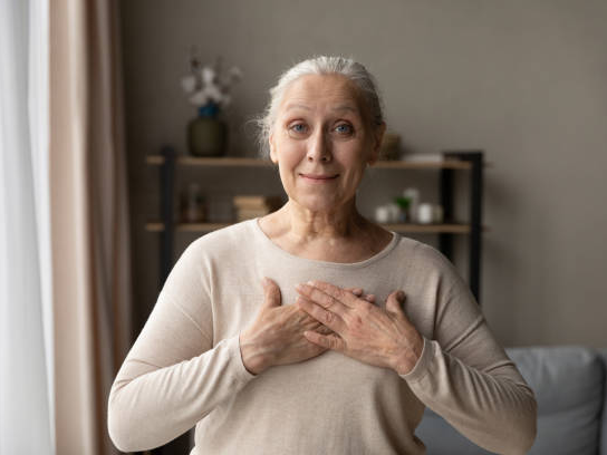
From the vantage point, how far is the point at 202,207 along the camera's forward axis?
3436 mm

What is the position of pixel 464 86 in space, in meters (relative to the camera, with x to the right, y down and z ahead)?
(0.89, -0.78, 3.73)

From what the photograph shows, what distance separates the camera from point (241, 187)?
366cm

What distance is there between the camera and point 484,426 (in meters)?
1.15

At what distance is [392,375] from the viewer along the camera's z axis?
3.83 ft

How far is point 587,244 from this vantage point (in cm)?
388

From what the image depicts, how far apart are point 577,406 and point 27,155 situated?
7.49 ft

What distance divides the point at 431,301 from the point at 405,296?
0.16ft

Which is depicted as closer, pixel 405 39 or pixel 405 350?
pixel 405 350

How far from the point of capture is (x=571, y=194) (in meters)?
3.85

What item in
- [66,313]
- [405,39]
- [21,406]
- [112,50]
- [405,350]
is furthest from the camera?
[405,39]

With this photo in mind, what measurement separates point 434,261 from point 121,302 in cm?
220

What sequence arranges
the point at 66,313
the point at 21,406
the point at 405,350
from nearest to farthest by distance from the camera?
the point at 405,350
the point at 21,406
the point at 66,313

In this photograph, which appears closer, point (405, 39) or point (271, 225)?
point (271, 225)

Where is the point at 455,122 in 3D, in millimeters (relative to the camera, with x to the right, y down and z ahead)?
(847, -587, 3745)

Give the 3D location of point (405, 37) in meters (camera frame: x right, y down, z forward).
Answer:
(0.56, -1.04, 3.69)

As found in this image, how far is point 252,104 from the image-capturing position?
362 cm

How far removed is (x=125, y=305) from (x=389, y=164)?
145 cm

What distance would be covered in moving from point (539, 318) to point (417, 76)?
1.55 metres

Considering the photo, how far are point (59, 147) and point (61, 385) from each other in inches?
34.6

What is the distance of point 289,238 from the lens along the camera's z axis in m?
1.26

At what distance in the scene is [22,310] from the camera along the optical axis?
203 cm

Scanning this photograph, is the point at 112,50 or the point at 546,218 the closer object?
the point at 112,50
